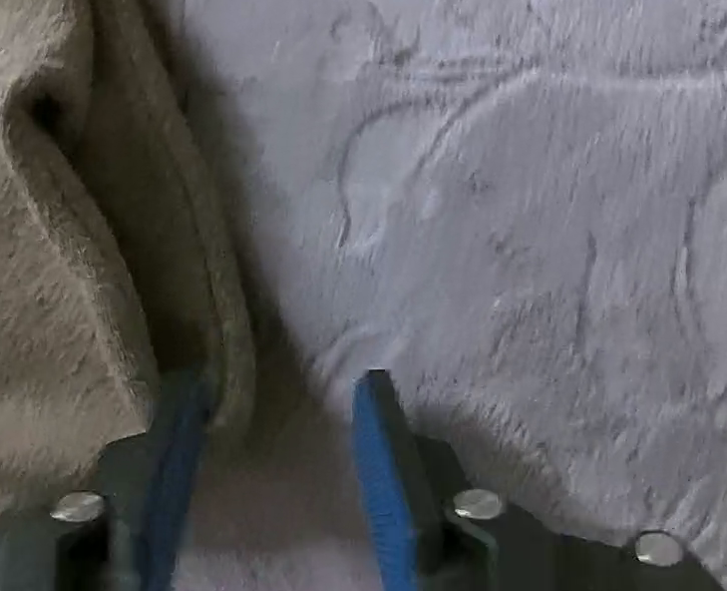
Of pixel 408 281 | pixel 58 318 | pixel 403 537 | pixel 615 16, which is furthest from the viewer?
pixel 58 318

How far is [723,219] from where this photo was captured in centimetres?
10.0

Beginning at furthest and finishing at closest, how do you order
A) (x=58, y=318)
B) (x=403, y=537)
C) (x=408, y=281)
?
1. (x=58, y=318)
2. (x=408, y=281)
3. (x=403, y=537)

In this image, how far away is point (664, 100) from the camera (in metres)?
0.102

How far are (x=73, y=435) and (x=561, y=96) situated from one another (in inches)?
6.11

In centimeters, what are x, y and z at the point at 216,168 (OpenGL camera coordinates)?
(-3.6, 3.1, -14.6)

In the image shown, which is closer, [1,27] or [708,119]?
[708,119]

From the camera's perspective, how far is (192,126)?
5.82 inches

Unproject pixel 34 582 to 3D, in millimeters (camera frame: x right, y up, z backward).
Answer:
(-39, -37, -62)

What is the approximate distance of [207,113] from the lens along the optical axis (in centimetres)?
14.5

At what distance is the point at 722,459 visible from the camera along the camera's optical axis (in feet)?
0.350

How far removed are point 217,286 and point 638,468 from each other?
10.4 centimetres

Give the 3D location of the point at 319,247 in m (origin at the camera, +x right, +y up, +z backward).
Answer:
(-0.010, 0.011, -0.136)

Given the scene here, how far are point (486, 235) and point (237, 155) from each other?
0.063 meters

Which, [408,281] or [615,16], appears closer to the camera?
[615,16]

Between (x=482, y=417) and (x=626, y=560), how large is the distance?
54mm

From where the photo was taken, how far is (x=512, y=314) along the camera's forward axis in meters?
0.122

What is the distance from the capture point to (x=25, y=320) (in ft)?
0.528

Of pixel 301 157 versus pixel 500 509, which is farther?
pixel 301 157

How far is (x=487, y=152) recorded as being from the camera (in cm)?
11.8

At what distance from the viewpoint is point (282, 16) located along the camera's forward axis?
13.5 centimetres
